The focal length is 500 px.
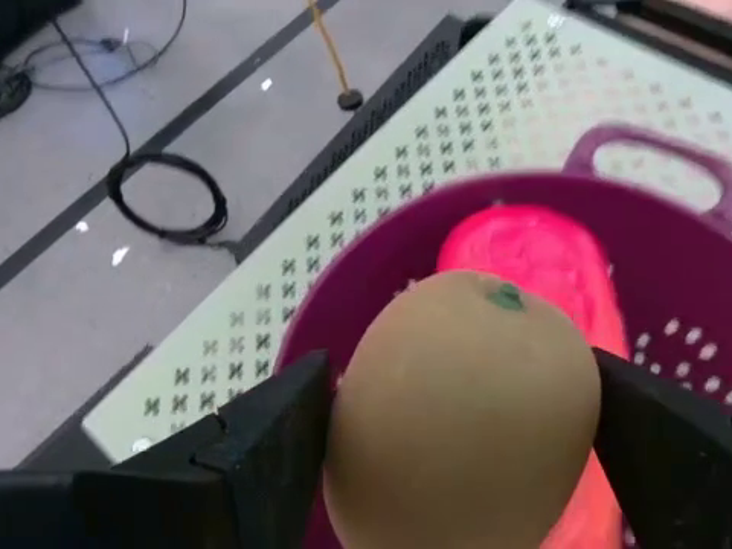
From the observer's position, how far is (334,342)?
145 millimetres

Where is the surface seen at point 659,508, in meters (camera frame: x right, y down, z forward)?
(0.046, 0.037, 0.073)

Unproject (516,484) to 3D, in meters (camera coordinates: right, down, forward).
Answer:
(0.026, 0.036, 0.082)

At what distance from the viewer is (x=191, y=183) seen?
1537mm

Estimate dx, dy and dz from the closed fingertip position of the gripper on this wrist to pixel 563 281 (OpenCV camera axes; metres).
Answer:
(0.033, -0.018, 0.018)

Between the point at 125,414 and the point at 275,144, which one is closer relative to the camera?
the point at 125,414

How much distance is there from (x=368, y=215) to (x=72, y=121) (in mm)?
1864

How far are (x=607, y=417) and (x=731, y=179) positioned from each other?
0.319 ft

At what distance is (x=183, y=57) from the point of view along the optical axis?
180.8 centimetres

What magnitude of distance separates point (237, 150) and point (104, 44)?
2.535ft

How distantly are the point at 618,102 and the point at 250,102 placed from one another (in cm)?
158.4

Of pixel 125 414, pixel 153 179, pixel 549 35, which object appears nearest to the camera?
pixel 125 414

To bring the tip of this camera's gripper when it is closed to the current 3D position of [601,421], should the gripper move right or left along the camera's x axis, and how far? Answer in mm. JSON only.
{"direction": "right", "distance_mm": 26}

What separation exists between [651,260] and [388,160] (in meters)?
0.135

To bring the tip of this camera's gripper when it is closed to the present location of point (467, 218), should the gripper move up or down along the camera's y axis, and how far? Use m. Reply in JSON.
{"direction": "up", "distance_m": 0.037}

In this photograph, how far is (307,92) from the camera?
1.656 m

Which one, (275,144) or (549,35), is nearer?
(549,35)

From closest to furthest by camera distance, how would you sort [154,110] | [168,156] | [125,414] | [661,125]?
[125,414] < [661,125] < [168,156] < [154,110]

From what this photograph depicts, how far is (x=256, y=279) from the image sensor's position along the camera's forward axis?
224 mm

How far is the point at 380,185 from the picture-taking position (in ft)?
0.786

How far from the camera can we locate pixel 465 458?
0.081 meters

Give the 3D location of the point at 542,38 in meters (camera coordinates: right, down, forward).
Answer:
(0.099, -0.132, 0.268)

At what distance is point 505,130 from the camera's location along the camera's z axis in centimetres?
24.7

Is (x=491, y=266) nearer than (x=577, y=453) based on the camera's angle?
No

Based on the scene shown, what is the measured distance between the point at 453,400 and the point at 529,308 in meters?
0.024

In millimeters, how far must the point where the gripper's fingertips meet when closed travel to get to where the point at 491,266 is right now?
39

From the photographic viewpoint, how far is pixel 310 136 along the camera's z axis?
1.572 meters
